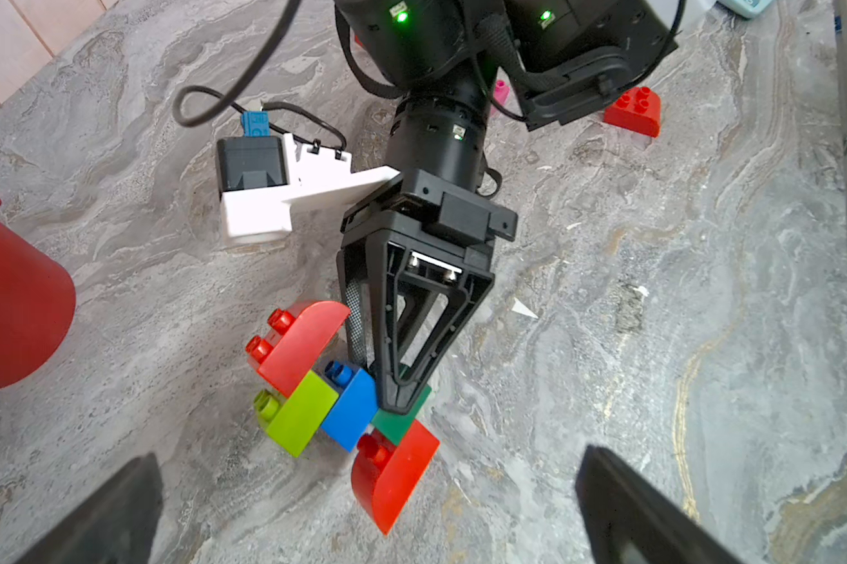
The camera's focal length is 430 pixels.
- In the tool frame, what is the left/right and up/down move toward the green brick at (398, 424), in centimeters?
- 1.4 centimeters to the right, 9.2 centimeters down
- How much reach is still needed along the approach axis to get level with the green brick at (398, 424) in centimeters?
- 8.8 centimeters
